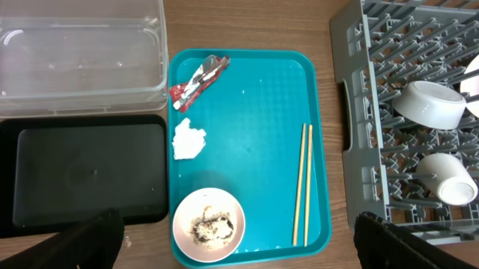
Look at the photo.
gripper advance to level with the teal plastic tray seen at column 251, row 110: 397 mm
distance from fingertips to the black tray seen at column 84, row 164: 436 mm
forward gap from fingertips along the gripper's axis to the bowl seen at column 212, row 197: 268 mm
sideways offset of the bowl seen at column 212, row 197 from fingertips: 50 mm to the left
the teal plastic tray seen at column 251, row 110 side-to-side offset relative to the gripper: 23 mm to the right
